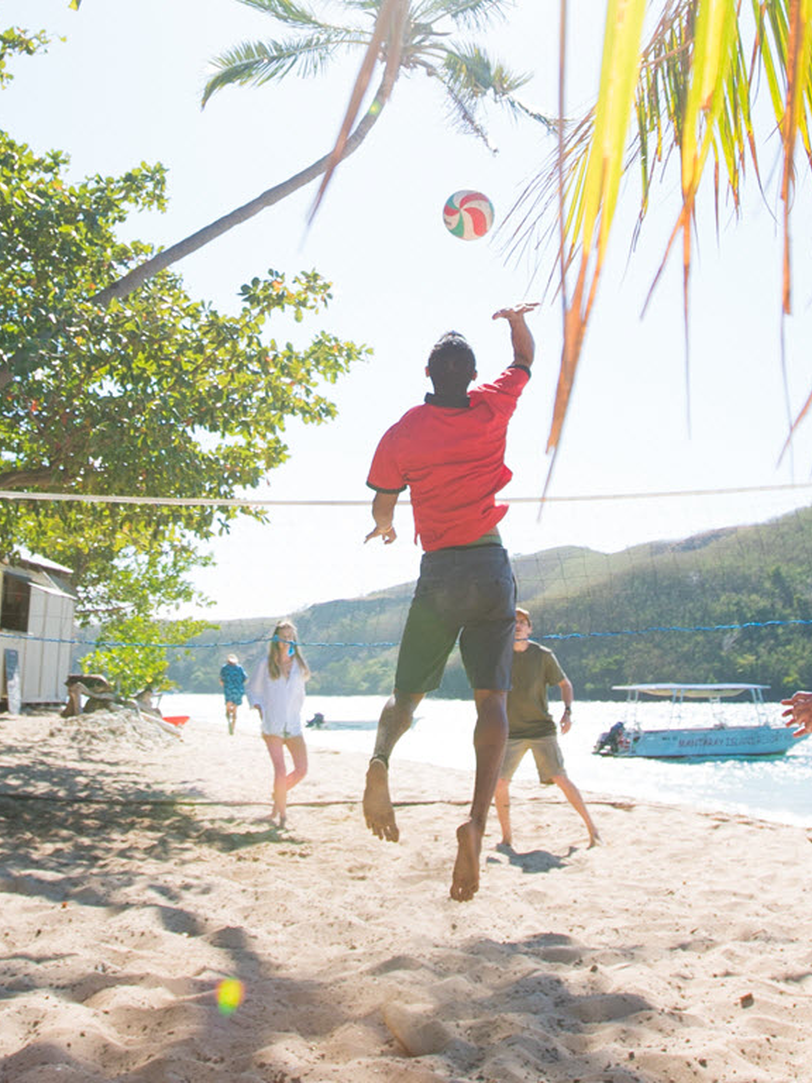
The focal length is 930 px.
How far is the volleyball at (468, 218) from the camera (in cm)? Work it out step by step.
Edges: (442, 215), (494, 215)
Real span ~ 30.9 cm
Span in the image = 494 - 442 = 52 px
Depth = focal length * real span / span in the image = 930 * 30.9 / 52 = 552.6 cm
